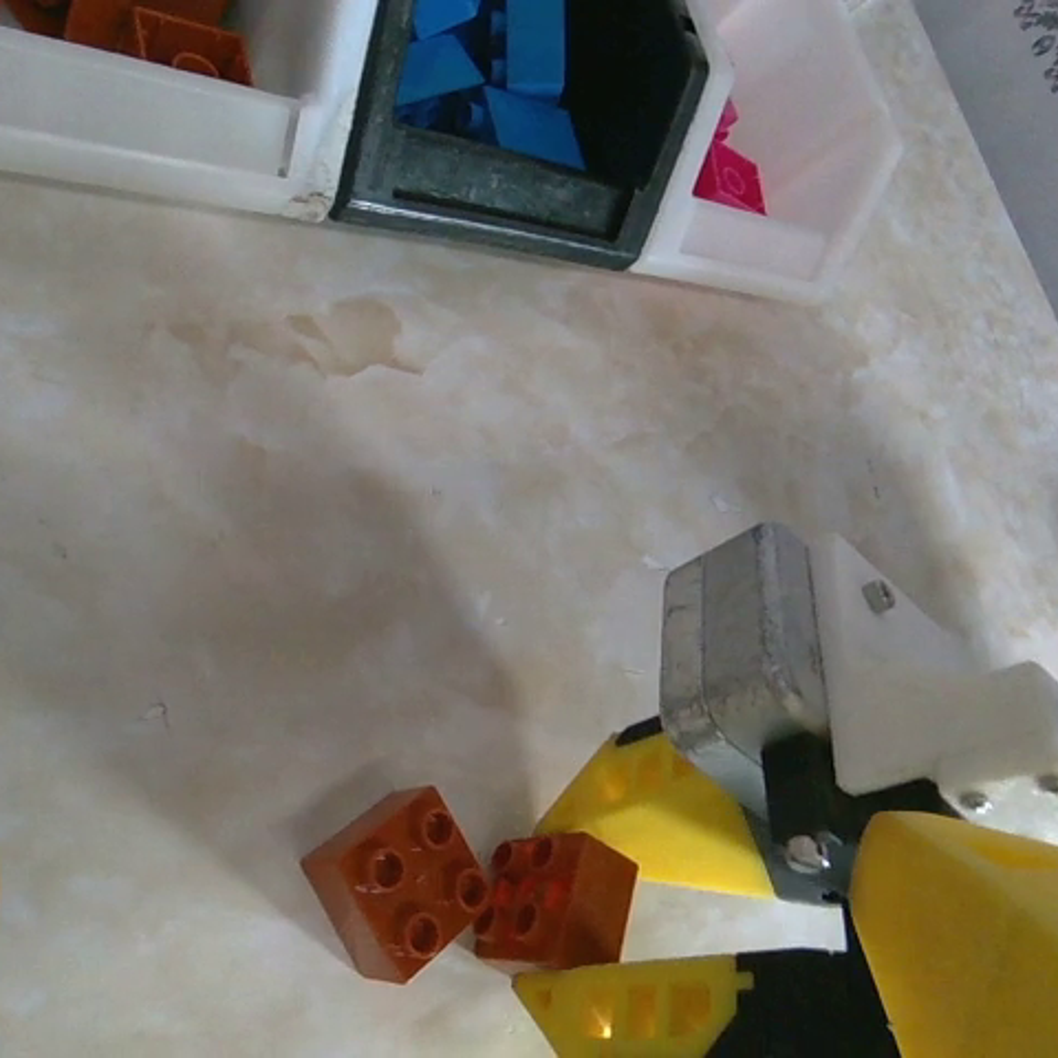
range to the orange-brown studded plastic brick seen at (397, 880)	189 mm.
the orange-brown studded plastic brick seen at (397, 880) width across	35 mm.
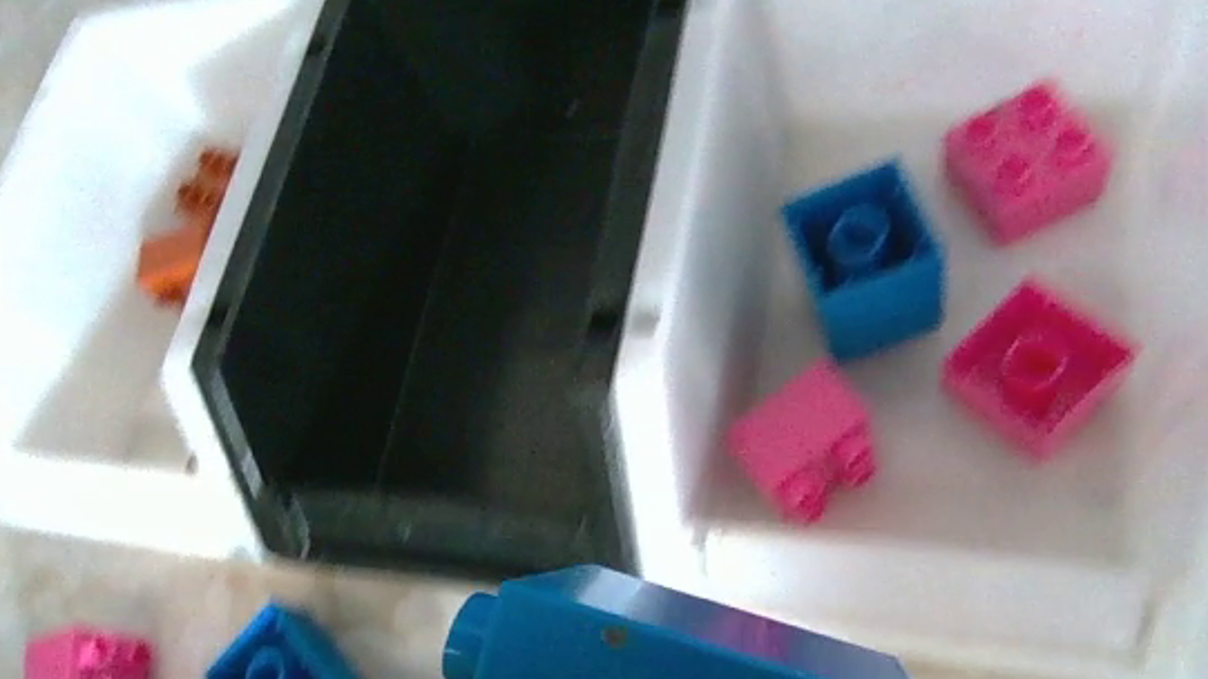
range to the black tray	299 mm.
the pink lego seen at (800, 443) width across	33 mm.
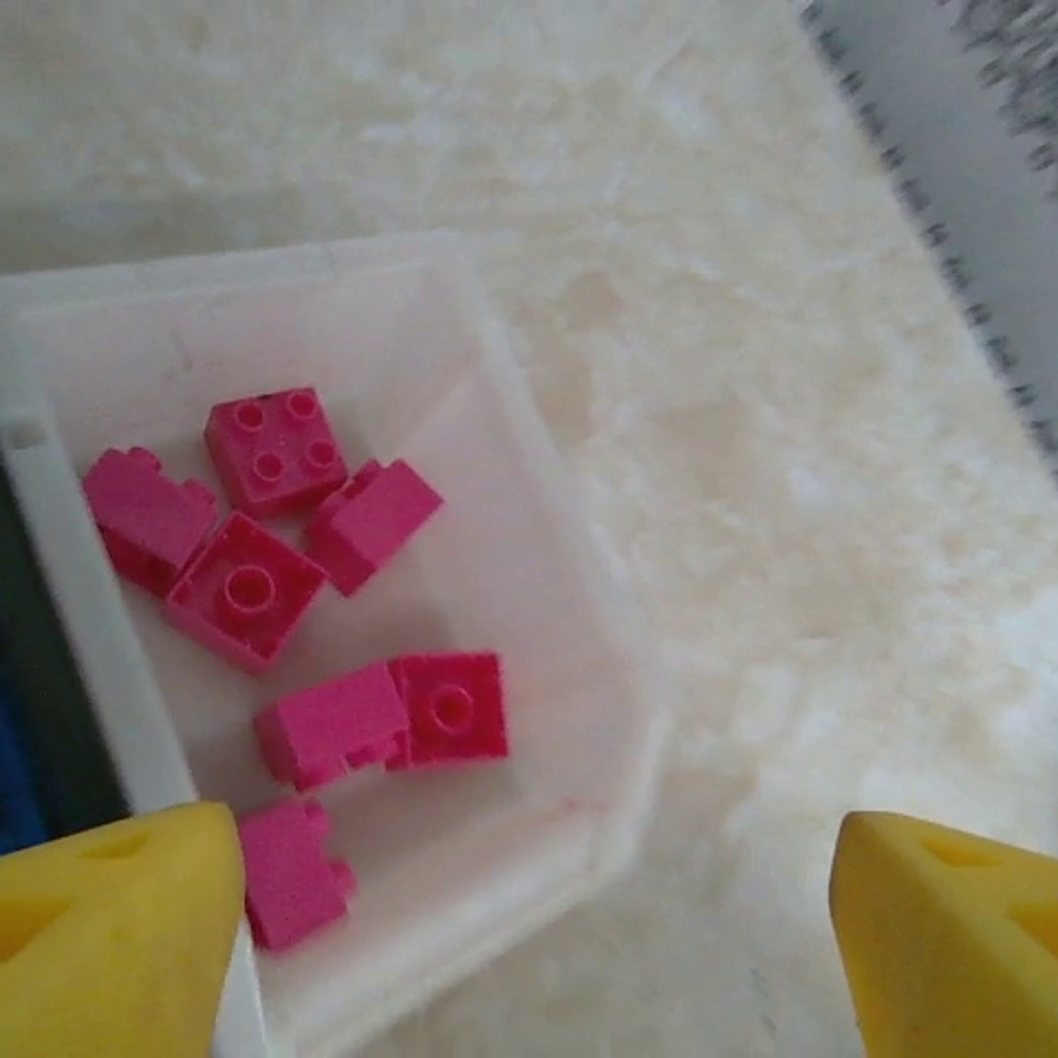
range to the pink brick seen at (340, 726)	222 mm.
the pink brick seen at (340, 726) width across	23 mm.
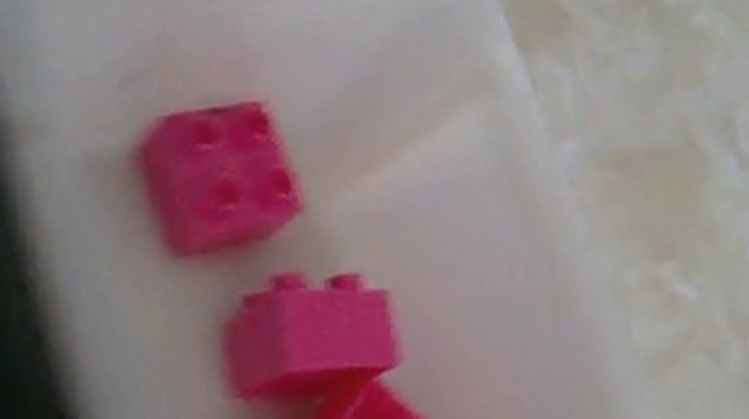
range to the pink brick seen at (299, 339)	238 mm.
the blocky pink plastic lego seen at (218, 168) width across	36 mm.
